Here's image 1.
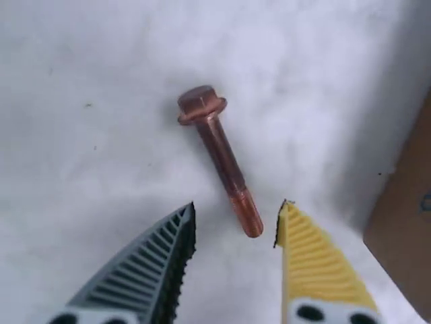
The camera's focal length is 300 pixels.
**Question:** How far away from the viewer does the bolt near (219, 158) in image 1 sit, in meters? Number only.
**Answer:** 0.127

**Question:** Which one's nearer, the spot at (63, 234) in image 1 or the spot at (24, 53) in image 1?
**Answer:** spot at (24, 53) in image 1

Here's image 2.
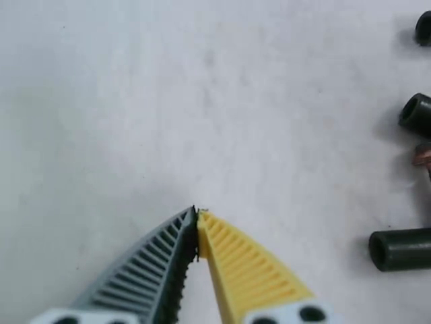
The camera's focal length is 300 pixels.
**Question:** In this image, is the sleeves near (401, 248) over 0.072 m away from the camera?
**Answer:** yes

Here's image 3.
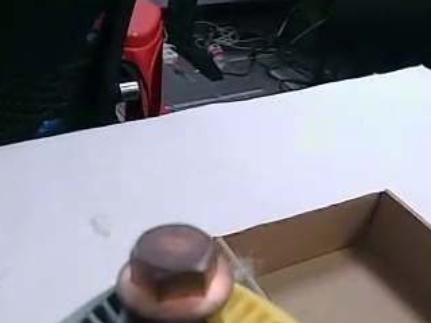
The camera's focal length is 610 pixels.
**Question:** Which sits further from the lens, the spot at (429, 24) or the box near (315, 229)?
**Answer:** spot at (429, 24)

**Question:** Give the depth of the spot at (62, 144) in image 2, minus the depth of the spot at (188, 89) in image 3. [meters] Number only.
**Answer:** -2.123

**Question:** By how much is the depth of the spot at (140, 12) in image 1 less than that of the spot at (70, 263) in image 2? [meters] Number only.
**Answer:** 0.031

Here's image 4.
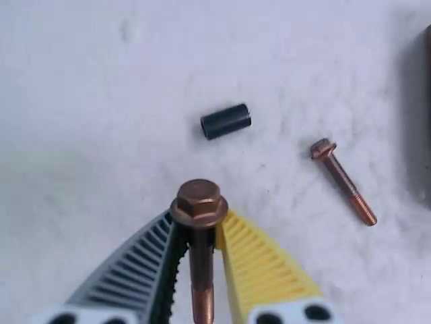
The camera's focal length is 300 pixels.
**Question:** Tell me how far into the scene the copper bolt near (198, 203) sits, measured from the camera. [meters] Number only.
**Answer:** 0.108

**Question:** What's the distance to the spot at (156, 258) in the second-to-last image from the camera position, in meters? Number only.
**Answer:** 0.108

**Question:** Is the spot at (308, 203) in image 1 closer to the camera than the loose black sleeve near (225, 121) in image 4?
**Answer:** yes

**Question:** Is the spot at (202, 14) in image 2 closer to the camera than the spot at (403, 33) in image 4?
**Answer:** yes

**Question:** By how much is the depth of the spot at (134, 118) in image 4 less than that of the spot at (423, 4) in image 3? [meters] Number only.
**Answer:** 1.517

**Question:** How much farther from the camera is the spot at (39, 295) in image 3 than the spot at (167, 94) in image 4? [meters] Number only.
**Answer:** 0.225

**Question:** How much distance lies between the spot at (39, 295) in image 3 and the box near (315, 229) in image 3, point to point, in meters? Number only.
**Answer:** 0.225

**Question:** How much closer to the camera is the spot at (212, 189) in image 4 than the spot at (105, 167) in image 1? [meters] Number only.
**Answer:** 0.024

